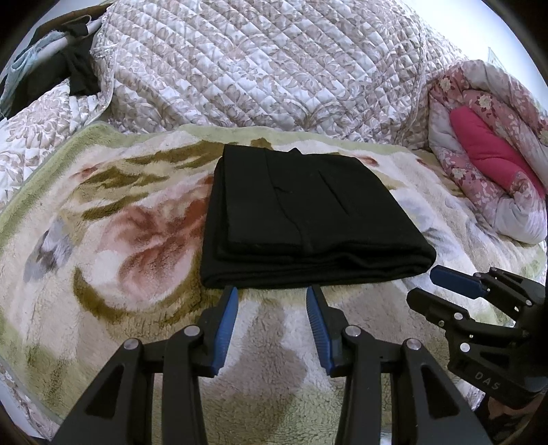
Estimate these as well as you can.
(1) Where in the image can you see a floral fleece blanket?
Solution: 113,236
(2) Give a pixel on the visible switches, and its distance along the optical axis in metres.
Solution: I can't tell, because I don't see any visible switches.
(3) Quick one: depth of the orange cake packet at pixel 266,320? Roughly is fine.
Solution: I don't see any orange cake packet in this image.
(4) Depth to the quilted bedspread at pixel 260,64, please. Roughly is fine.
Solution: approximately 0.34 meters
